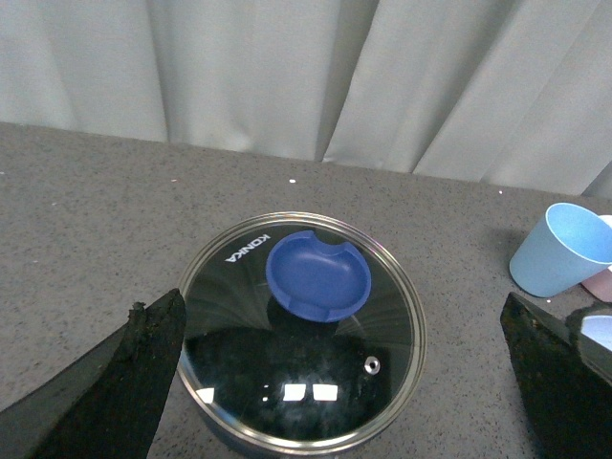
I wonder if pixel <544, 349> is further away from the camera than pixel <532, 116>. no
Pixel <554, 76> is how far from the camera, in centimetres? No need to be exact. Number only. 42
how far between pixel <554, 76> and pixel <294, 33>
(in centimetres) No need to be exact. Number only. 30
